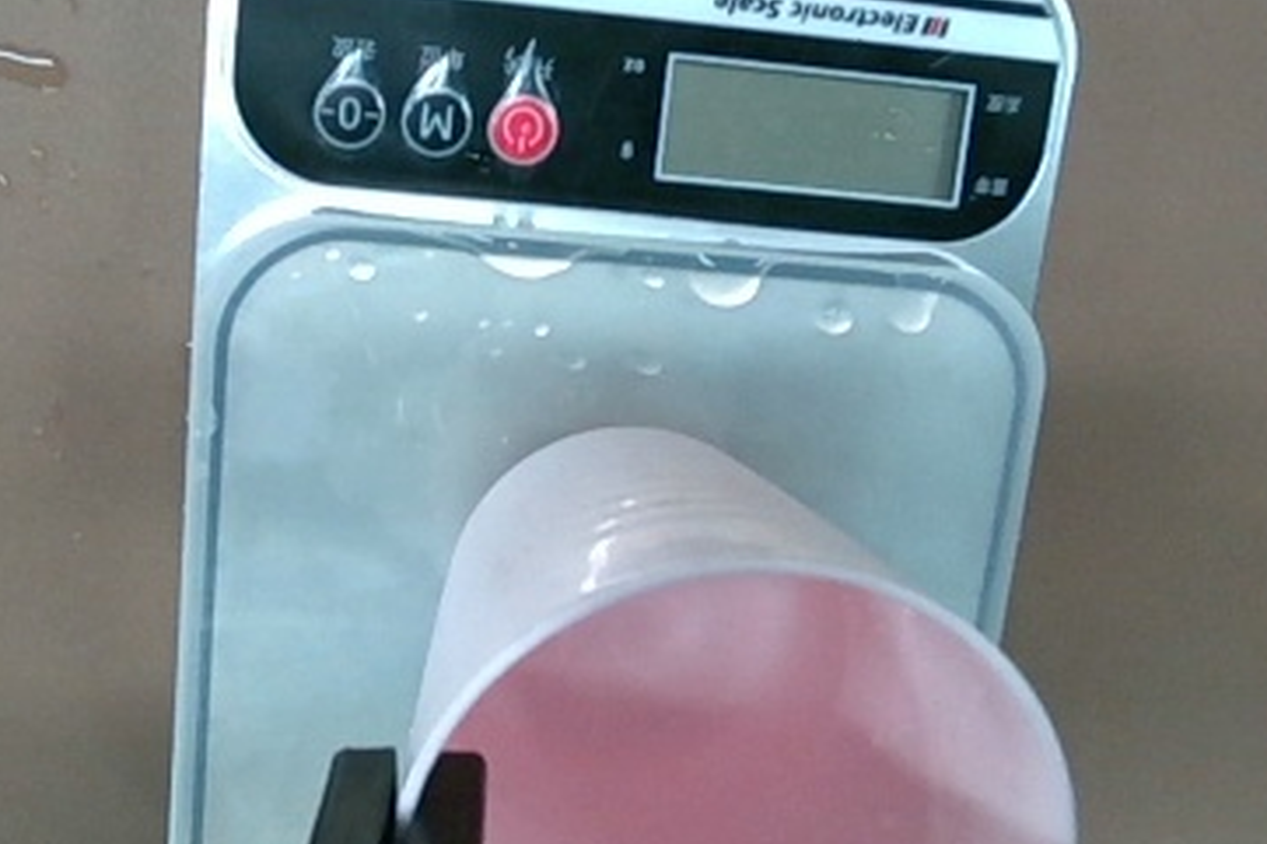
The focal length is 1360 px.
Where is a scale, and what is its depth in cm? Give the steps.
Location: (561, 166)
Opposite edges: (194, 383), (1033, 432)
Size in pixels = sqrt((1033 - 194)**2 + (432 - 383)**2) = 840 px
True size ~ 14.4 cm
Distance = focal length * true size / size in pixels = 1360 * 14.4 / 840 = 23.3 cm
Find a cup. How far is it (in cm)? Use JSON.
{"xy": [740, 737], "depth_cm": 21.6}
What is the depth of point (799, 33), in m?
0.229
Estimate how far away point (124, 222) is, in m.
0.246
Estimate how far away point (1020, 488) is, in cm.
24.0
